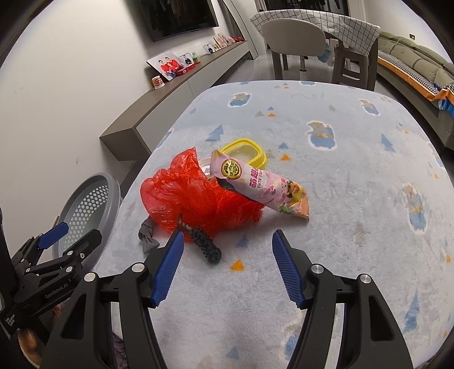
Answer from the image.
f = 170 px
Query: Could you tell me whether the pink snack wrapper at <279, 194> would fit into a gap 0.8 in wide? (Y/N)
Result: N
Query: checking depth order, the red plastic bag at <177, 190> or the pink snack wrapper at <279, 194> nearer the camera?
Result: the pink snack wrapper
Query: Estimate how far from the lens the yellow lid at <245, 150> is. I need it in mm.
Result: 275 mm
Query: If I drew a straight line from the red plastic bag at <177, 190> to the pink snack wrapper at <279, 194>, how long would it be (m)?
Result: 0.121 m
